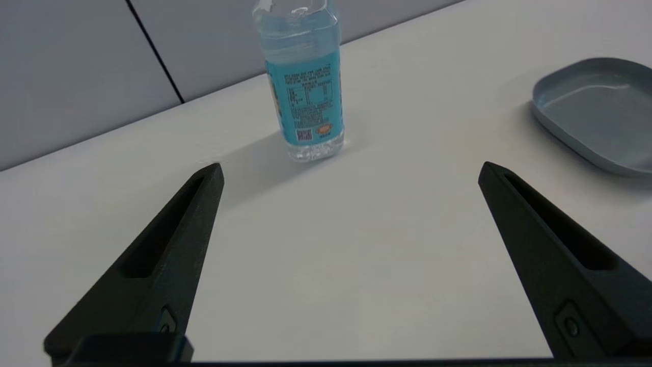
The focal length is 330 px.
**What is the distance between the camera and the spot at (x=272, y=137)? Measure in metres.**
0.34 metres

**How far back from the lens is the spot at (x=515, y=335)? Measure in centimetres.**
22 centimetres

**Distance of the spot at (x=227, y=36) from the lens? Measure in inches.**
14 inches

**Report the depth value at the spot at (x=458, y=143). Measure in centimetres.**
32 centimetres

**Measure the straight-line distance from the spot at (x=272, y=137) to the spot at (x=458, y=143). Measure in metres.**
0.18 metres

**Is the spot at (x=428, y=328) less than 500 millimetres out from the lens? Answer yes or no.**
Yes

